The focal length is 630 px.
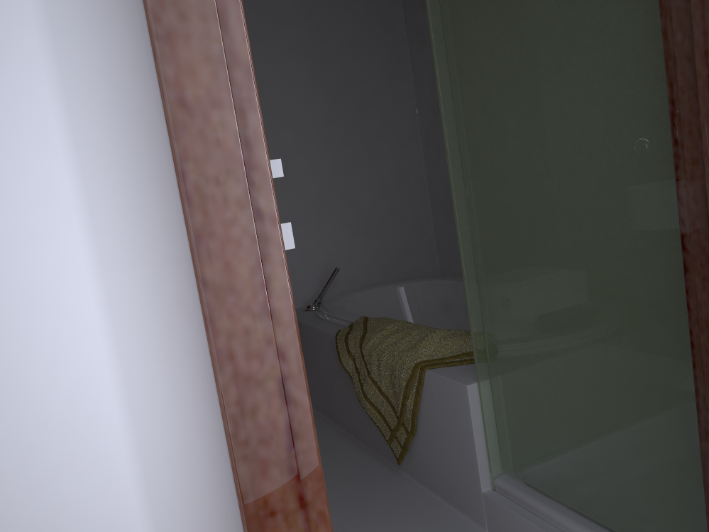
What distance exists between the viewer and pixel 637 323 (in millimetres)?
1274

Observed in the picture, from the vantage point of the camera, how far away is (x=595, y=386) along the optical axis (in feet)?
4.65

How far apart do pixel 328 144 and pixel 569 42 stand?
227cm

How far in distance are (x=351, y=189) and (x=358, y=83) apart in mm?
593

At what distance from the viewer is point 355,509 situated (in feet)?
6.88

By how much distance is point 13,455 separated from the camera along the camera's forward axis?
0.53 metres

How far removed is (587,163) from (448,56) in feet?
1.80

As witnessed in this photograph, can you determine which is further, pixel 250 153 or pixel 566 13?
pixel 566 13

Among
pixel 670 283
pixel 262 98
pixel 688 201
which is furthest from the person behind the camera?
pixel 262 98

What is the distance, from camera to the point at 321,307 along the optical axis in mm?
3157

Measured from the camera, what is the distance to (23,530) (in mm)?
540

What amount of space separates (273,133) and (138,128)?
2.85 meters

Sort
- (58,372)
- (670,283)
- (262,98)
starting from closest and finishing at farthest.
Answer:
(58,372) < (670,283) < (262,98)

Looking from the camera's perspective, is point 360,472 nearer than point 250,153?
No

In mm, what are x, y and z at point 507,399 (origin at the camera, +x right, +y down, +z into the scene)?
(420, 368, 1734)

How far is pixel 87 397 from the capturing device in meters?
0.56

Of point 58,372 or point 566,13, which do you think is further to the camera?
point 566,13

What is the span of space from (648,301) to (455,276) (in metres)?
2.40

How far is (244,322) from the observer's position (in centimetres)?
56

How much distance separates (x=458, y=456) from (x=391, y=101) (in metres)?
2.29

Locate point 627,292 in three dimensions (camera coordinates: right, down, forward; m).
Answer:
(0.55, 0.05, 1.28)

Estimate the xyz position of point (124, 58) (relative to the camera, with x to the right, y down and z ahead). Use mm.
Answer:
(-203, -183, 554)

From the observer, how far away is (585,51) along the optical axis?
4.13 feet
